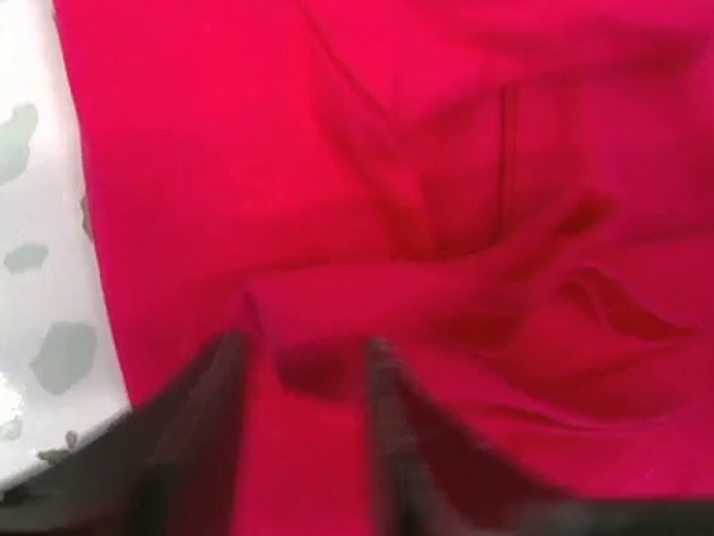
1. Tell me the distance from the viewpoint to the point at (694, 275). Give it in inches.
9.1 inches
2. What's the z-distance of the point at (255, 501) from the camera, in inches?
8.5 inches
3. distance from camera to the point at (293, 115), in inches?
8.0 inches
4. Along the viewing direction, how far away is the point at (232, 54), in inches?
7.7 inches
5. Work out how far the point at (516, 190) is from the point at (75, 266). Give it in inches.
5.2 inches
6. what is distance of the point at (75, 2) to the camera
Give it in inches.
7.1 inches
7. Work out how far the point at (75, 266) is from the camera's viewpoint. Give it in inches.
7.7 inches
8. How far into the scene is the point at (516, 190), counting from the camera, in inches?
8.9 inches
